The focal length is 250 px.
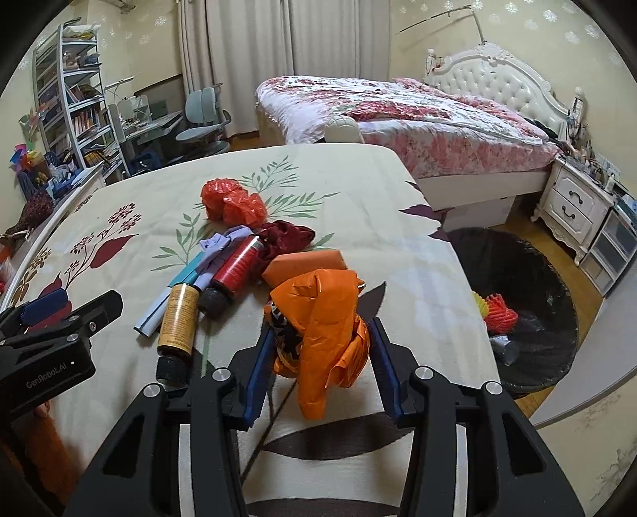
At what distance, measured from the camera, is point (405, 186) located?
288 mm

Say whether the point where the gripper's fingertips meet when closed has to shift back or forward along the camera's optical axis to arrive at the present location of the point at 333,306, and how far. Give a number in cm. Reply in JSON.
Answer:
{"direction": "back", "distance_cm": 3.0}

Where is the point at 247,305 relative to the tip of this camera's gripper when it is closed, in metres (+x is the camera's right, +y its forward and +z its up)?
(-0.054, 0.039, 0.010)

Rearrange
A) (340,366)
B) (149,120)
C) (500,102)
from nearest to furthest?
1. (340,366)
2. (500,102)
3. (149,120)

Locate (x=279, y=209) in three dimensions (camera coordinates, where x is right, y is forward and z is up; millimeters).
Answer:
(-44, 250, 61)

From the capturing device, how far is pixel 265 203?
0.261m

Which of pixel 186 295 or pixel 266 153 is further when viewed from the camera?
pixel 266 153

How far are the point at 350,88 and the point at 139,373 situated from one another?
5.145 ft

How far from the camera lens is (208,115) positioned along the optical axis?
1.908m

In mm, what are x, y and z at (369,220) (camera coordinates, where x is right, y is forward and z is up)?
(47, 234, 46)

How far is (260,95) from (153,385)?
192.3cm

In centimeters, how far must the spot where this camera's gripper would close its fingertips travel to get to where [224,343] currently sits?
6.9

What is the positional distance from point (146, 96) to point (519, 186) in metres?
3.446

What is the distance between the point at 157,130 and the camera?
146.7 centimetres

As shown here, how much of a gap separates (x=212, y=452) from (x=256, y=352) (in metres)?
0.047

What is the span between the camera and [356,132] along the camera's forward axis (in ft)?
1.807

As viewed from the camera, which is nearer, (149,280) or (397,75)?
(149,280)

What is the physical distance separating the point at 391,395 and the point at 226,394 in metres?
0.054

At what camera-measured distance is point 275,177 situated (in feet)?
1.001

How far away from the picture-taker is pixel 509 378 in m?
0.201

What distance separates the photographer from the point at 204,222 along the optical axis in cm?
24.2

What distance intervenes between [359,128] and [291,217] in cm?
46.1

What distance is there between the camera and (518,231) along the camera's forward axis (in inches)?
48.00

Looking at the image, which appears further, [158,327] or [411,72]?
[411,72]

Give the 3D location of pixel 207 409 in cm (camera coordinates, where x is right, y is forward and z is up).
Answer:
(-3.3, 5.6, -4.1)

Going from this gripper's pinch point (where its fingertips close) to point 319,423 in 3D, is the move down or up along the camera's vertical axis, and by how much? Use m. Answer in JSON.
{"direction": "down", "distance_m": 0.049}

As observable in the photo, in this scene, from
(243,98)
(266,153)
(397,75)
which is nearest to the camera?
(266,153)
